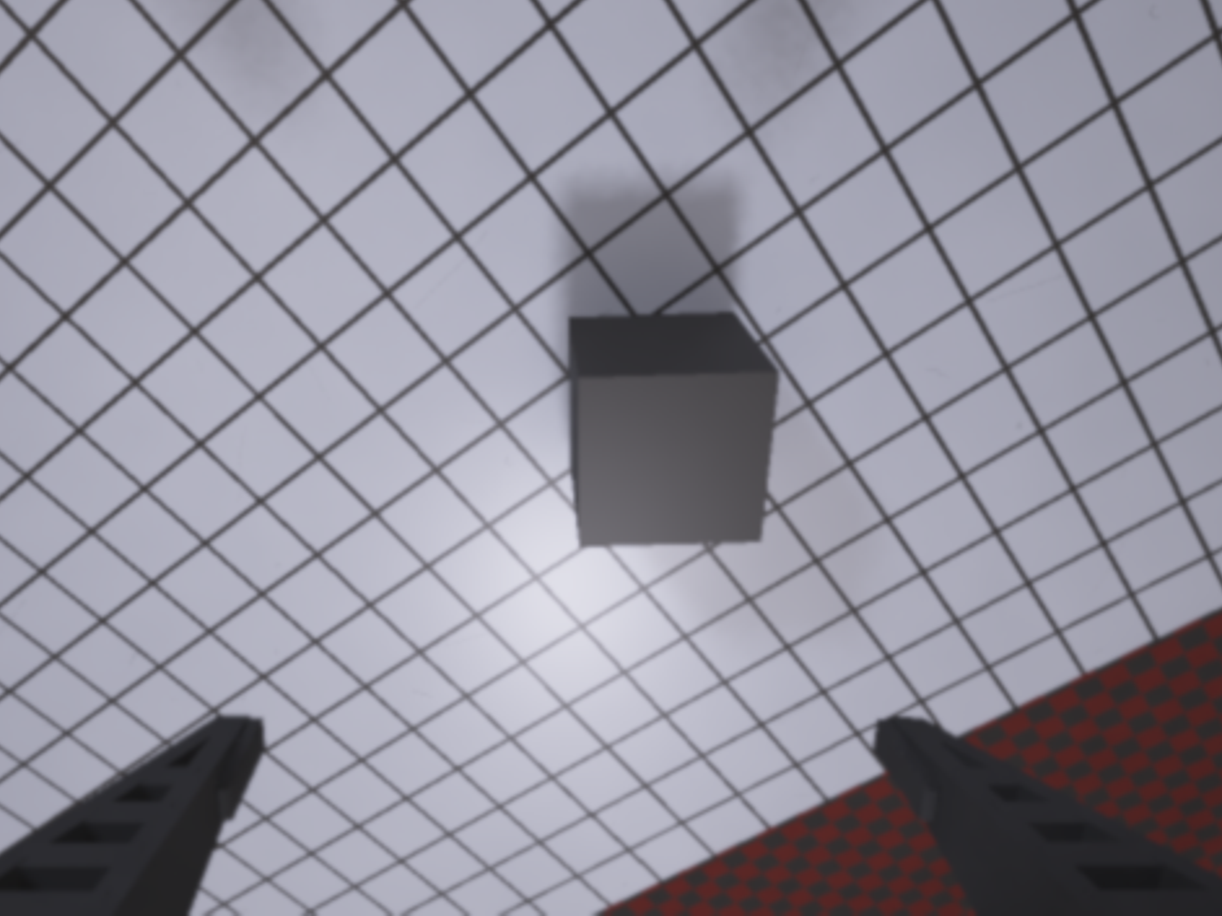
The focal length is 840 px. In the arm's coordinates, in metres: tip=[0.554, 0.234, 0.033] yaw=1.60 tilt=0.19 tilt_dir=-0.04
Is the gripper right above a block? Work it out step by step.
Block: pixel (668, 429)
Going straight down, the gripper lands at: (550, 432)
Gap right in the picture: about 0.021 m
Gap up in the picture: about 0.018 m
Picture right, in the arm's axes = (cos(yaw), sin(yaw)) = (cos(1.60), sin(1.60)) = (-0.029, 1.000)
Picture up, in the arm's axes = (-sin(yaw), cos(yaw)) = (-1.000, -0.029)
Move = gap right * picture right + gap up * picture up = 0.021 * (-0.029, 1.000) + 0.018 * (-1.000, -0.029) = (-0.019, 0.020) m
Target = tip + move = (0.554, 0.234) + (-0.019, 0.020) = (0.535, 0.254) m
Distance to move = sqrt((-0.019)^2 + 0.020^2) = 0.028 m
Lined up (within 0.02 m)? 0.028 >= 0.02, so no
